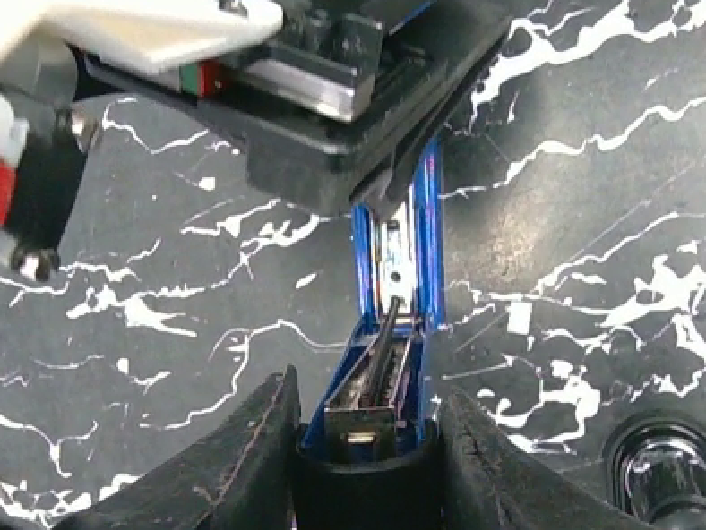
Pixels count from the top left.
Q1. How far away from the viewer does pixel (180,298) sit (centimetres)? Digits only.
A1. 30.8

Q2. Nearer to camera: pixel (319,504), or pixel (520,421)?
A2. pixel (319,504)

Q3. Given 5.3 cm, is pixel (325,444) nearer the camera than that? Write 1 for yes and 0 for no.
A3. 0

